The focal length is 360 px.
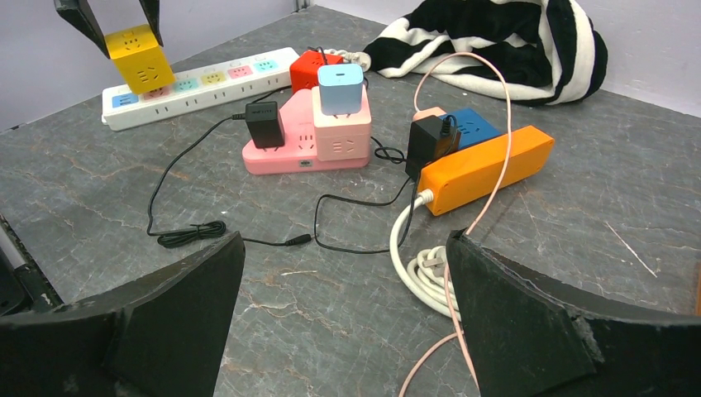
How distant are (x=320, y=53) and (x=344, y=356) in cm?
42.1

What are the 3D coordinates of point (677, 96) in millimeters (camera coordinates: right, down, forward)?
(491, -154, 530)

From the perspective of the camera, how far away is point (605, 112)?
51.5cm

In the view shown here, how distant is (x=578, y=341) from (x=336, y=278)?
28.0 centimetres

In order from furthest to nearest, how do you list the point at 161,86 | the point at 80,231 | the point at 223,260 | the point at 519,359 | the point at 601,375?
the point at 161,86 > the point at 80,231 > the point at 223,260 > the point at 519,359 > the point at 601,375

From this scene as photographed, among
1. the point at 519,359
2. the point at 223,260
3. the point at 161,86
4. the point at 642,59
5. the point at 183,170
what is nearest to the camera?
the point at 519,359

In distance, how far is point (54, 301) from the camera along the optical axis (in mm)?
324

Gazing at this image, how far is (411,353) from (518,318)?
0.222 meters

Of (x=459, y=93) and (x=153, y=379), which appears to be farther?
(x=459, y=93)

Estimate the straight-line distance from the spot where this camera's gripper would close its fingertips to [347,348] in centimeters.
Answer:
17.5

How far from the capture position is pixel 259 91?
558 millimetres

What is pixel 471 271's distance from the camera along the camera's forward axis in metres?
0.119

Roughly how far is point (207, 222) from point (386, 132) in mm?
256

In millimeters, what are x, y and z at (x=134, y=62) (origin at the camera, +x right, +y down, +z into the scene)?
(-273, -174, 450)

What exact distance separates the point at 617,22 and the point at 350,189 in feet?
1.589

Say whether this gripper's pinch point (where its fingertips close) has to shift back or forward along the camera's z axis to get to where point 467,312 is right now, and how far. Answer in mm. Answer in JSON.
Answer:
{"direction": "back", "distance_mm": 26}

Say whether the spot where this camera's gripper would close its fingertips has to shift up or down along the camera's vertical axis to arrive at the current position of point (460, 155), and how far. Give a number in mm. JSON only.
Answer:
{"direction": "up", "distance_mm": 61}

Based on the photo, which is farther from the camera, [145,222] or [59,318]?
[145,222]

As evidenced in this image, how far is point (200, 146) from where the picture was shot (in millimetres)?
474

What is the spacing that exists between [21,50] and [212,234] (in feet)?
1.572

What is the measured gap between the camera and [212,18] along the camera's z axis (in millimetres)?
741

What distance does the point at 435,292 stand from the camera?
301 mm

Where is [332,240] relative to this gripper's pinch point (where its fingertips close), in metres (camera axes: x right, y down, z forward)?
(-0.015, 0.025, 0.217)

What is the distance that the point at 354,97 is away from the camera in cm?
34.6

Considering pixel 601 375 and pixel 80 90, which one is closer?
pixel 601 375

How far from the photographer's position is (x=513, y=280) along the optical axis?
92 mm

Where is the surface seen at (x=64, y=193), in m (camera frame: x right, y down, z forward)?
(-0.336, -0.007, 0.418)
